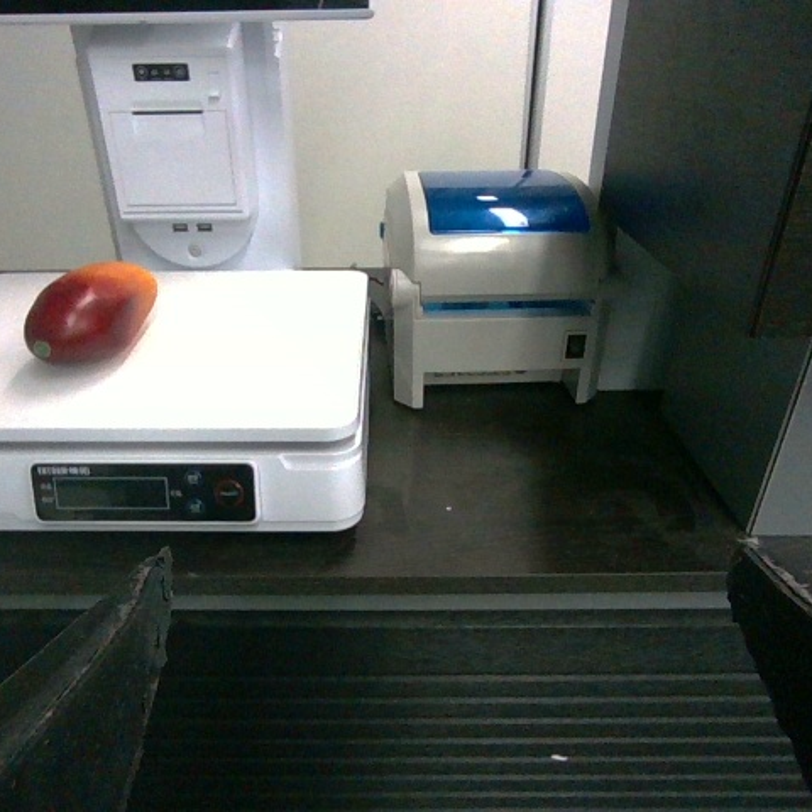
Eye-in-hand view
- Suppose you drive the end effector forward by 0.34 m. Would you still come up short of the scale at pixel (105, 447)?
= No
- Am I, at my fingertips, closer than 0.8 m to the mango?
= Yes
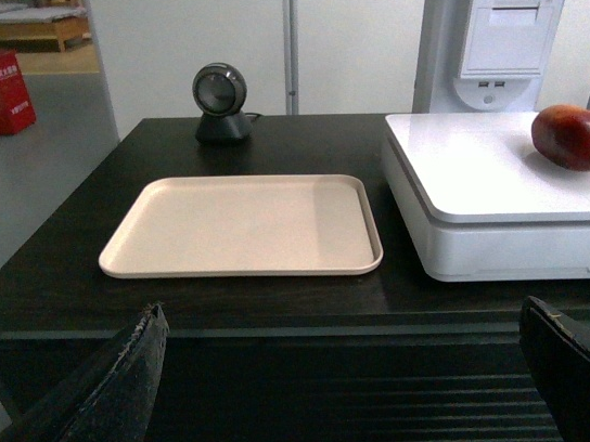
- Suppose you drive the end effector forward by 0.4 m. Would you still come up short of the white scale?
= No
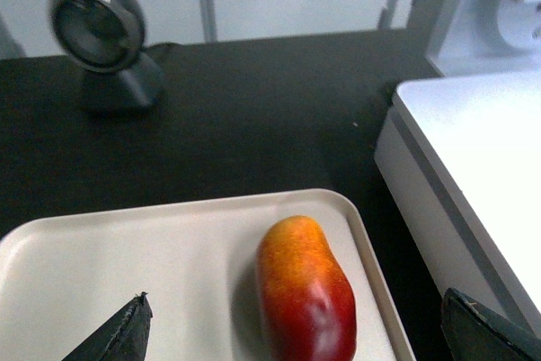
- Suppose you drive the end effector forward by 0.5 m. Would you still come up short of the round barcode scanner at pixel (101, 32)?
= No
